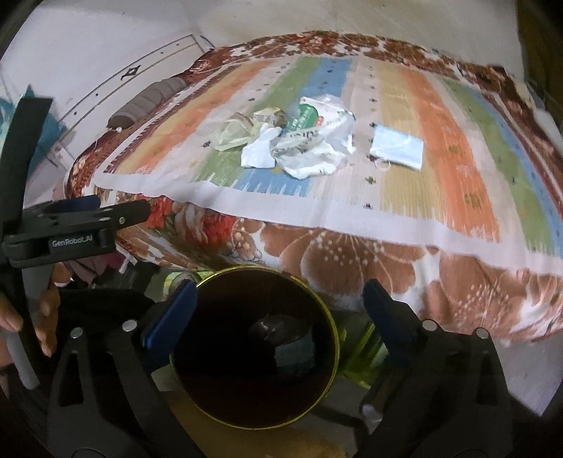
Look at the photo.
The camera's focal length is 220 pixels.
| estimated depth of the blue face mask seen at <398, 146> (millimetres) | 300 |
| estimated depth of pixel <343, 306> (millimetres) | 299 |
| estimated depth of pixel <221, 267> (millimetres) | 376 |
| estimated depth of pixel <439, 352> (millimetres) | 51 |
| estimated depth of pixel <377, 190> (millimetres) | 278 |
